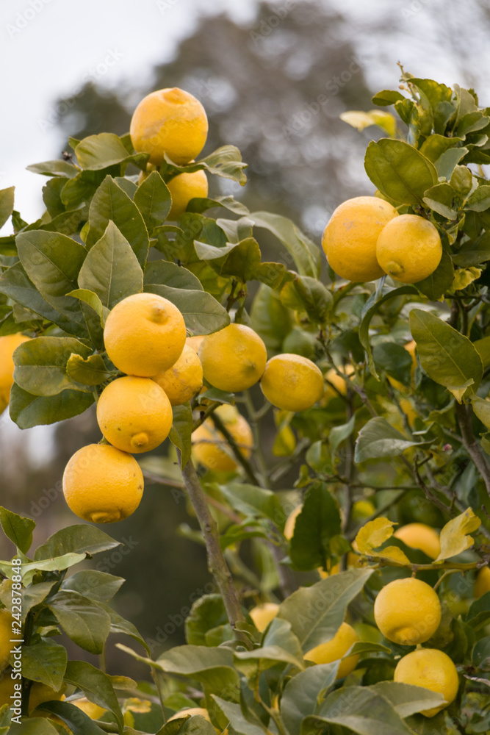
Question: In the real world, how wide is the green leaf seen at (445, 353)?
Answer: Approximately 46 millimetres

Question: Please work out how wide the ripe lemon seen at (144, 334) is.
Answer: Approximately 63 millimetres

Question: how wide the yellowing leaf seen at (458, 534) is?
Answer: Approximately 30 millimetres

Question: Of the two, the ripe lemon seen at (144, 334) and the green leaf seen at (445, 353), which one is farther back?
Answer: The green leaf

Question: What is the longest measurement of the green leaf seen at (445, 353)?
Answer: Approximately 88 millimetres

